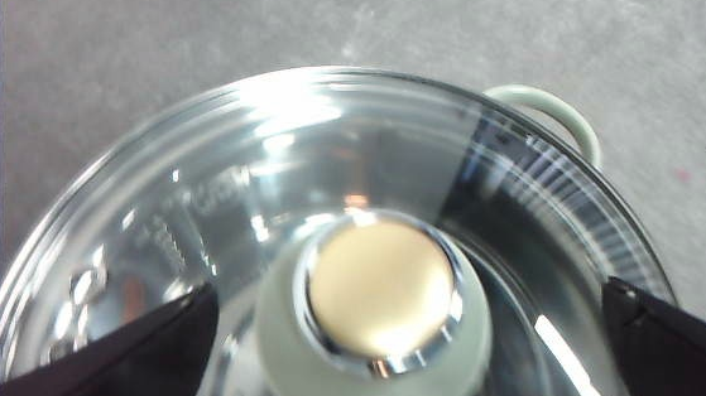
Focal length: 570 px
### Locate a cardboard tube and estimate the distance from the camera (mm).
cardboard tube not found

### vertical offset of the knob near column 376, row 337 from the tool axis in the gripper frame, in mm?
down by 17

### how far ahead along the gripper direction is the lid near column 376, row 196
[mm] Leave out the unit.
148

